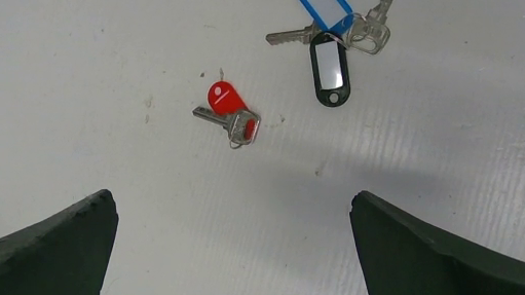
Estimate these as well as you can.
Suppose the black-tagged key at (331, 78) gets carried past the red-tagged key at (226, 102) to its far side. Would it go left or right across the image?
=> left
Suppose the black-tagged key at (331, 78) and the red-tagged key at (226, 102) swapped positions. From the camera's view, which side of the black-tagged key at (331, 78) would the red-tagged key at (226, 102) sit on, left or right?
=> right
